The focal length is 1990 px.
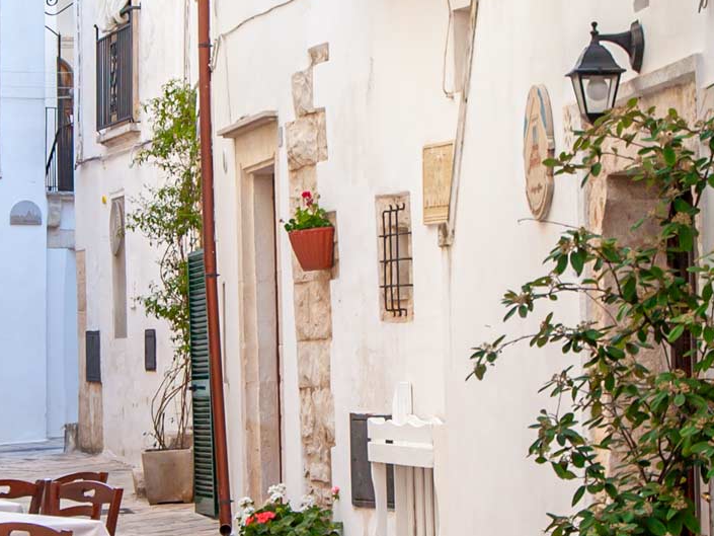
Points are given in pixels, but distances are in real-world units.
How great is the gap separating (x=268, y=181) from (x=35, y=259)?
483 inches

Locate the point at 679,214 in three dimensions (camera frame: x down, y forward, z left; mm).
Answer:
(-166, 6336, -998)

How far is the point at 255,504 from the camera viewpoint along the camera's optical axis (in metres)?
13.8

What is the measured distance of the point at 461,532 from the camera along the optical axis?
869 centimetres

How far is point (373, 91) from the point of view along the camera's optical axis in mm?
11947

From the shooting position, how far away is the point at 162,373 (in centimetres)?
1973

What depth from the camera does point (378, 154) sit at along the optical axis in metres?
11.9

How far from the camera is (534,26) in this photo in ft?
26.1

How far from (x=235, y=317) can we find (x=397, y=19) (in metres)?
3.96

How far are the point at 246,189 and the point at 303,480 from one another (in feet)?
9.64

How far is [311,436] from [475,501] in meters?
4.57

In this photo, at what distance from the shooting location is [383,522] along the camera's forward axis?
37.7 ft

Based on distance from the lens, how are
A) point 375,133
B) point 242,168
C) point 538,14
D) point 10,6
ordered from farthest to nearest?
point 10,6, point 242,168, point 375,133, point 538,14

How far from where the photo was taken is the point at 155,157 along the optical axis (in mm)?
17798

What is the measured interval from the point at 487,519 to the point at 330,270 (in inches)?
183

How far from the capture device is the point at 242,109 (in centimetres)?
1495

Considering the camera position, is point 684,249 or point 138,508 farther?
point 138,508

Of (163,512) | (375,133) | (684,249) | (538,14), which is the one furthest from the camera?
(163,512)

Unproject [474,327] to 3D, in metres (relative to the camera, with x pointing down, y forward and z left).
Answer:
(0.25, 8.52, -0.49)

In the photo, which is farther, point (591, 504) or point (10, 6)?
point (10, 6)

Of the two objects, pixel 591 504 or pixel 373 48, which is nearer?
pixel 591 504

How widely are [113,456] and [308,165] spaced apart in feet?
32.6

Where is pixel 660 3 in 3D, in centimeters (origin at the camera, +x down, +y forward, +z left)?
(-88, 675, -100)
